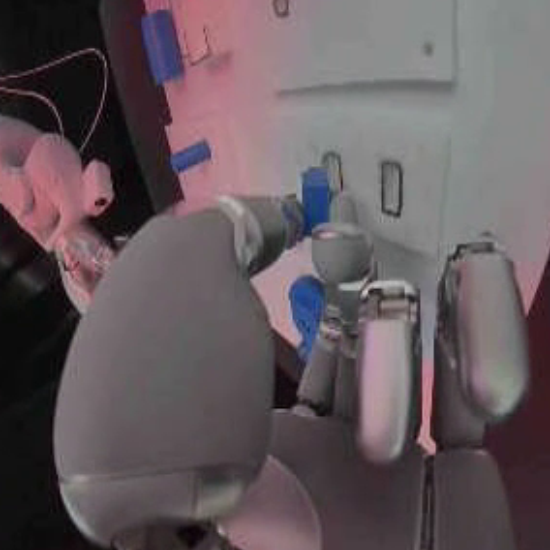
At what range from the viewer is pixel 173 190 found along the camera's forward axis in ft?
1.368

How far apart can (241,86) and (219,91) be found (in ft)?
0.108

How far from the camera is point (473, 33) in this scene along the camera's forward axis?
2.54 inches

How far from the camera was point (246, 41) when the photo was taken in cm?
15.0

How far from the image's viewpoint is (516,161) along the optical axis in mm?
73

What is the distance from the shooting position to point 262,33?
13.4cm

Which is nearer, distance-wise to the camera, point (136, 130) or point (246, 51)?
point (246, 51)

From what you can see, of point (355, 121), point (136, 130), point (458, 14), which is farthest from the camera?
point (136, 130)

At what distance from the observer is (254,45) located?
14.5 centimetres

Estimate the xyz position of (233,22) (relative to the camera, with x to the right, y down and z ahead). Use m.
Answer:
(-0.031, -0.143, 0.151)

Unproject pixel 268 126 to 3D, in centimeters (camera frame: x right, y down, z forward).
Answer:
(-0.5, -8.3, 17.2)

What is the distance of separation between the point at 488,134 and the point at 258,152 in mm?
153

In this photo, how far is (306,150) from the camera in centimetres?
15.2

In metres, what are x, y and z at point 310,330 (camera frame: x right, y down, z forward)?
(0.031, 0.038, 0.221)

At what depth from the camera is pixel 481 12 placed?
0.058 meters

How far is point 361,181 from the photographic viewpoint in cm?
13.1

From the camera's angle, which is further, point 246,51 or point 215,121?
point 215,121

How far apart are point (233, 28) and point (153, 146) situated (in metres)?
0.307

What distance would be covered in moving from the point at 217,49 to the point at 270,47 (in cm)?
5.1

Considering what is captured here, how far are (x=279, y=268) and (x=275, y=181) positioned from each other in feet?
0.270

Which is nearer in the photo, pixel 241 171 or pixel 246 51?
pixel 246 51

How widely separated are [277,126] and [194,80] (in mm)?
121

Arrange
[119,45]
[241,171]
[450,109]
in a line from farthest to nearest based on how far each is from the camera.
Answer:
[119,45] → [241,171] → [450,109]
